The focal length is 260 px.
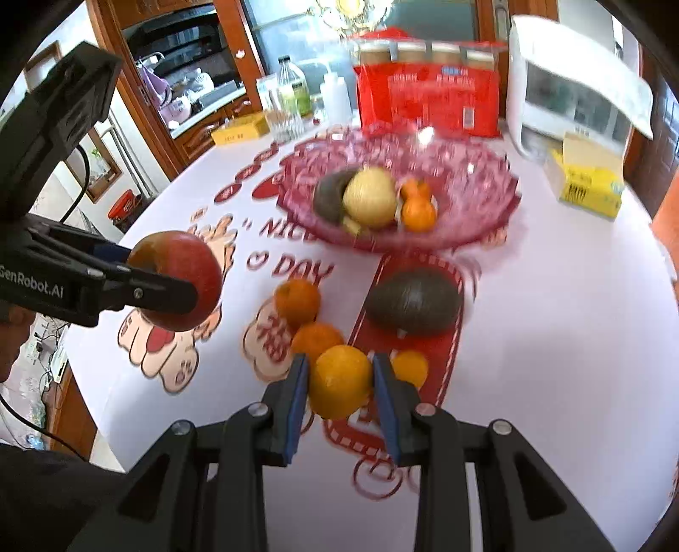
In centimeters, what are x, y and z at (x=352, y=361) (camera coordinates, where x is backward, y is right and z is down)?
(-11.2, 0.5, 3.0)

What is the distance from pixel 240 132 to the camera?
56.6cm

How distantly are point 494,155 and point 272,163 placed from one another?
0.399 metres

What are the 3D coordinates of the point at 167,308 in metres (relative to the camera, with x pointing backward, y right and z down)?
(-0.111, -0.088, 0.008)

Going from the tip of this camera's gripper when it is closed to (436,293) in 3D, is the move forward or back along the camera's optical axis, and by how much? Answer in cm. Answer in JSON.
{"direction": "forward", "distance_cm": 5.6}

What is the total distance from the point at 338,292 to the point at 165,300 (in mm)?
177

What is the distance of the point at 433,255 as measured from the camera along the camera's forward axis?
0.875 ft

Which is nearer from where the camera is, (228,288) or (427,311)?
(427,311)

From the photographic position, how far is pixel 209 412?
215 mm

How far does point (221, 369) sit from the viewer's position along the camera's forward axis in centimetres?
24.0

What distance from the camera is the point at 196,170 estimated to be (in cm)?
55.3

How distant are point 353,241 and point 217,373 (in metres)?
0.188

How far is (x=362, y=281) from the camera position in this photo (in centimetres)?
26.6

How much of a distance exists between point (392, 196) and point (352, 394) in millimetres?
206

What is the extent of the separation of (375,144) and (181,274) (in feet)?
1.093

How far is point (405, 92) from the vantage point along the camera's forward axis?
35.9cm

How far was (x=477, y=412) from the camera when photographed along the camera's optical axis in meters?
0.176

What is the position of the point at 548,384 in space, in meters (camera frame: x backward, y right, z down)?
(-0.168, 0.190, 0.083)

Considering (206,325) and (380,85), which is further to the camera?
(380,85)

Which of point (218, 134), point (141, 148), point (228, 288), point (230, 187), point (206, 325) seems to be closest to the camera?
point (206, 325)

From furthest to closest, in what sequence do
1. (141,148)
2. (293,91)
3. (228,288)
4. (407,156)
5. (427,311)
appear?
(141,148), (293,91), (407,156), (228,288), (427,311)

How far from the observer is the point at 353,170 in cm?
30.7

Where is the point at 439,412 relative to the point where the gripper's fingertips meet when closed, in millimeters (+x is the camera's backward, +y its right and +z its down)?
(54, 32, 3)

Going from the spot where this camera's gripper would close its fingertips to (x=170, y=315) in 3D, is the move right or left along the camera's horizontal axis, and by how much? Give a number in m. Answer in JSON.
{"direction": "left", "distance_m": 0.099}

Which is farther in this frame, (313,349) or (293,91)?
(293,91)

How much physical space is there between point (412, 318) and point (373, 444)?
0.106 metres

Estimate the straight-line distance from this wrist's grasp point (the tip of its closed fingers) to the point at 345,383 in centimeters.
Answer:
2.4
